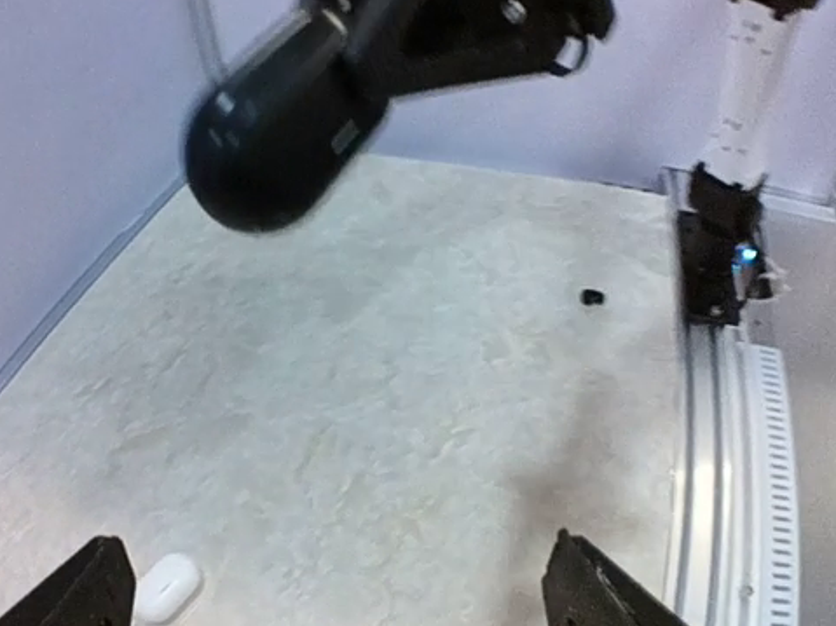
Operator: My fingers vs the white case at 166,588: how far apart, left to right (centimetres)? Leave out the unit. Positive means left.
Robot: +13.4
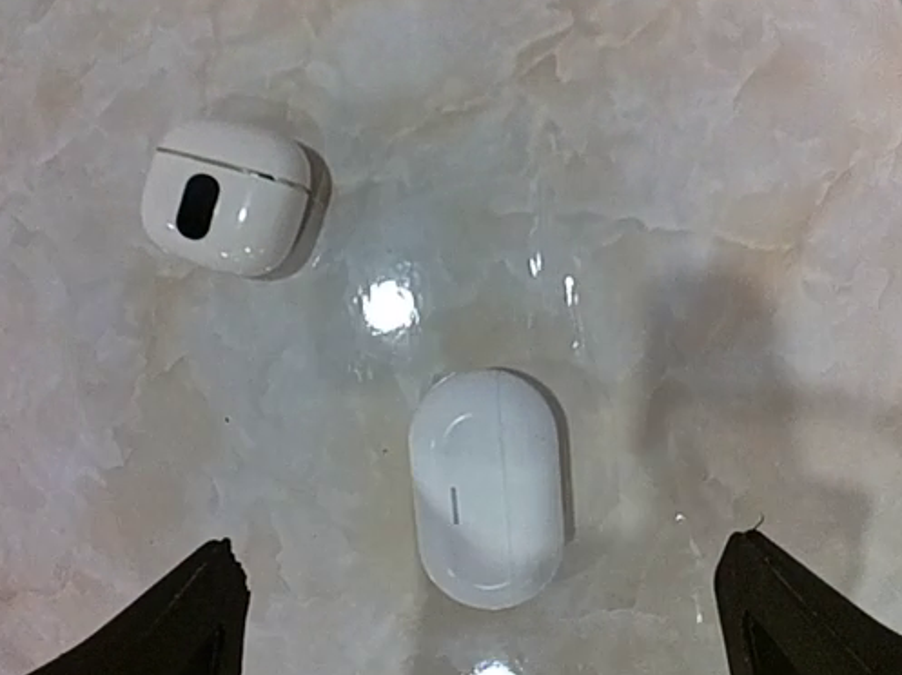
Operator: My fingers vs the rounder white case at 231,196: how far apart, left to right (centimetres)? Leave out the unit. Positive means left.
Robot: +6.9
